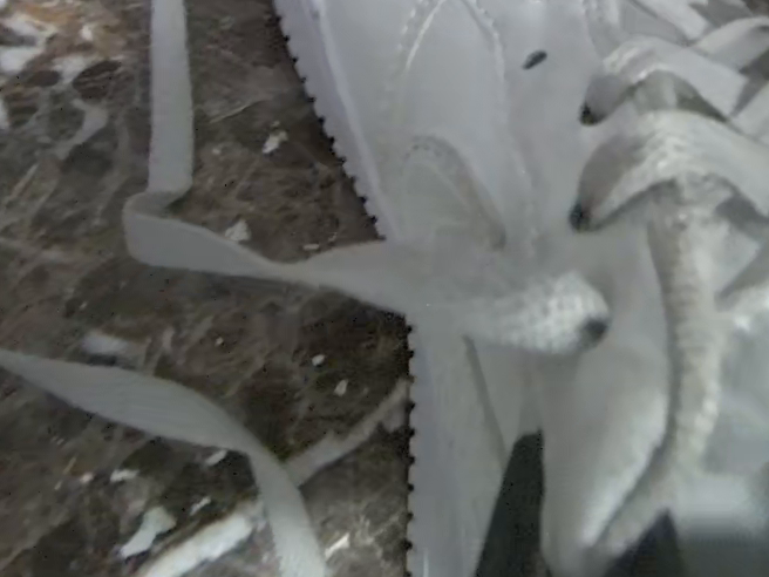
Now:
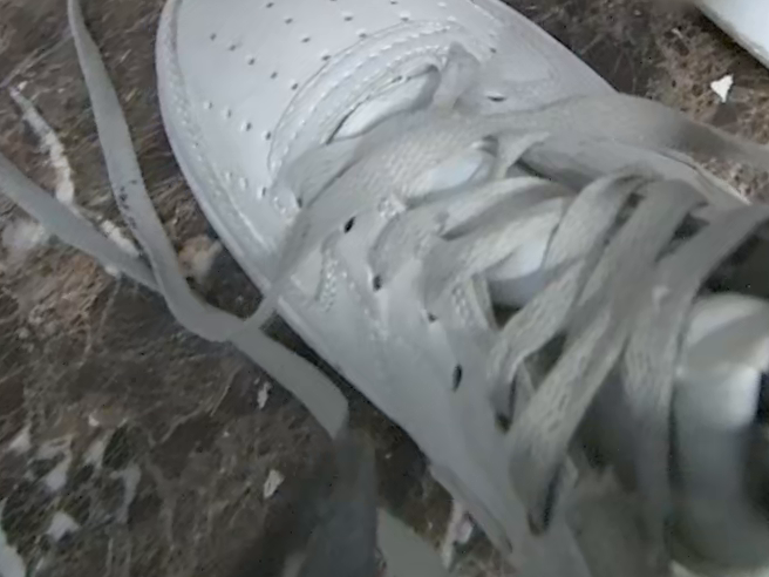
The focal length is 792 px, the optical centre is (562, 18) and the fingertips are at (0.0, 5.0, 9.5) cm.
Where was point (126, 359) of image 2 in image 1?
[155, 0]
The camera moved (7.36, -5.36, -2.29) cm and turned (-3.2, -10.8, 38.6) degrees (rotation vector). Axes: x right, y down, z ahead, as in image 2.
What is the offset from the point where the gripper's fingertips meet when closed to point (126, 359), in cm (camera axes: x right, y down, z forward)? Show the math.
Match in image 1: (155, 0)
Lens distortion: small
With the camera's turn undone = (155, 0) rotated by (3.2, 10.8, -38.6) degrees = (377, 154)
Shift in x = 377 - 126 = 251 px
Pixels from centre = 377 - 562 = -185 px
Depth = (focal length · move right - pixels from centre · move ahead) / shift = (792 · 7.36 - (-185) · (-2.29)) / 251 = (5829.12 - 423.65) / 251 = 5405.47 / 251 = 21.5 cm
Right of the camera ≈ -11.8 cm
Down from the camera ≈ 8.7 cm
From the fingertips = (right, down, depth) - fingertips = (-11.8, 8.7, 21.5) - (0.0, 5.0, 9.5) = (-11.8, 3.7, 12.0) cm
If I closed now, would that point be between the fingertips? no
